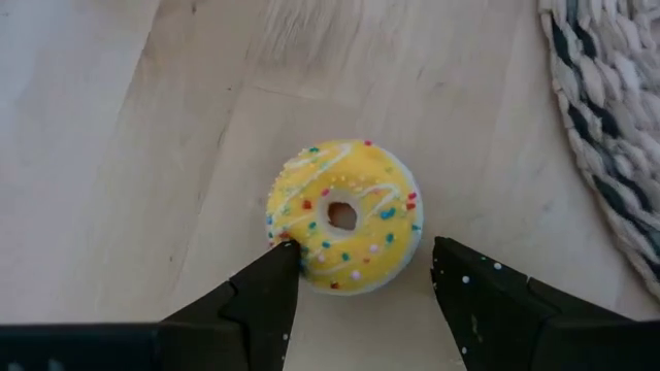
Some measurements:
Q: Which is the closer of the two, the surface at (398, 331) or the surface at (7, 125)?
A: the surface at (398, 331)
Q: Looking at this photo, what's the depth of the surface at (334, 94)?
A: 12.4 cm
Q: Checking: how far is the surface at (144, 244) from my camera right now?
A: 12.5 cm
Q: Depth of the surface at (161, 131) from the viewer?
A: 13.2 cm
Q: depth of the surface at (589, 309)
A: 6.0 cm
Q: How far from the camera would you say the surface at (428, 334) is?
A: 10.7 cm
